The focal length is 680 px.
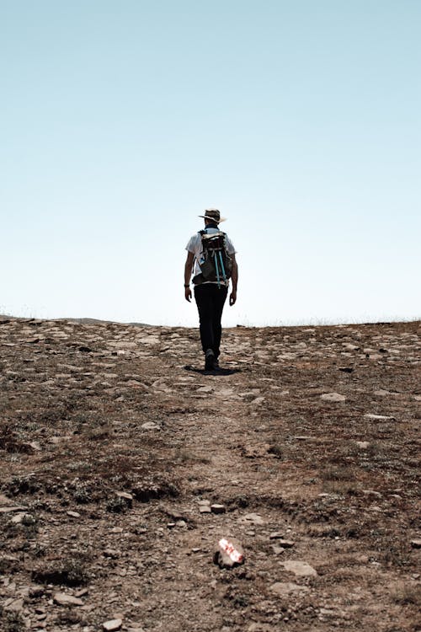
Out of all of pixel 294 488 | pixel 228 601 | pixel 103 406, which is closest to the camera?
pixel 228 601

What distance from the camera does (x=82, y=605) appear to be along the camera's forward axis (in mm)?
4129

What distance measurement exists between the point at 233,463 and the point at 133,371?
482 cm

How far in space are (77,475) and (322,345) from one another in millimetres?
9152

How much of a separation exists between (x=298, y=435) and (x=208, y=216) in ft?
18.2

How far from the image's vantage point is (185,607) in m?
4.09

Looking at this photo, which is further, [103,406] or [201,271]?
[201,271]

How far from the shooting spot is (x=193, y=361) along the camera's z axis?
40.9ft

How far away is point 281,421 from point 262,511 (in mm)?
2617

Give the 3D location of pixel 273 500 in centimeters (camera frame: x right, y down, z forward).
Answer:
(51, 151, 557)

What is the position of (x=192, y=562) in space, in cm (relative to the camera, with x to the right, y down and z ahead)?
(-12, 168, 466)

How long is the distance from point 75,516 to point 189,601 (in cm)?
141

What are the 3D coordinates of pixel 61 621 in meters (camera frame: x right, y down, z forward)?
(-0.87, 1.77, 3.95)

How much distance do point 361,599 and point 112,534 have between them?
1859 millimetres

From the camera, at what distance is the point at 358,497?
5578mm

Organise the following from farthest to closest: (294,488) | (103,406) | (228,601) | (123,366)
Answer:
(123,366)
(103,406)
(294,488)
(228,601)

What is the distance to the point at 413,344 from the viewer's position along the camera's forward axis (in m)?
14.1

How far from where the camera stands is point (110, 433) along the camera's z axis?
23.8 ft

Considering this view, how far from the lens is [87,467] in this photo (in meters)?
6.08

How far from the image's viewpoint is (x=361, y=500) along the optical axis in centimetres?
551

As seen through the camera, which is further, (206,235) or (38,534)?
(206,235)

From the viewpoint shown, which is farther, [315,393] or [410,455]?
[315,393]

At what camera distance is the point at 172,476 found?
604 centimetres
